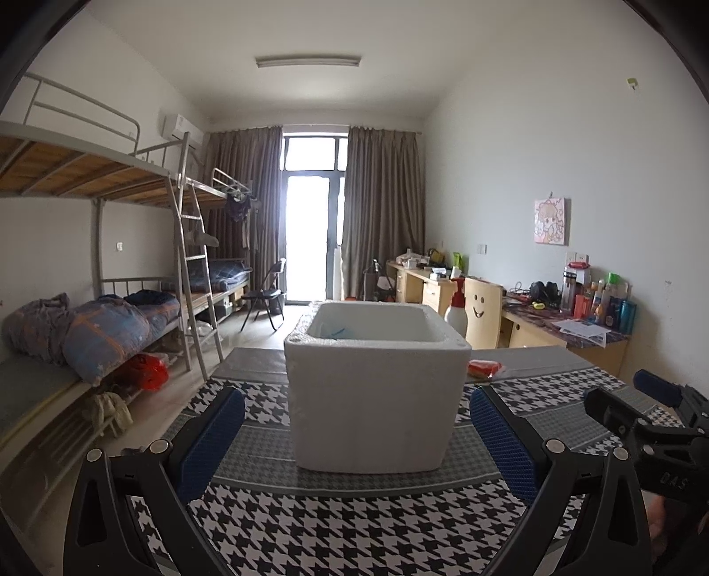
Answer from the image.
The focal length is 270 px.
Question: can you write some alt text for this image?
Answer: black grippers in front of a white foam box on a table in a room with bunk beds and desks.

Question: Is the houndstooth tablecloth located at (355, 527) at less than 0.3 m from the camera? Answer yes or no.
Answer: Yes.

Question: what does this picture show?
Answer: a white foam box sits on a patterned table in a dorm-style room, with black gripper jaws in the foreground.

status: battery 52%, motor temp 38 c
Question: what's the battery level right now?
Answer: the battery is at 52%.

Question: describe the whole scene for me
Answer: it's a room with metal bunk beds on the left, cluttered desks along the right wall and a bright glass door between curtains at the back. up front, a white foam box stands on a table with a black and white patterned cloth, and black gripper parts with blue pads reach in from the bottom and right.

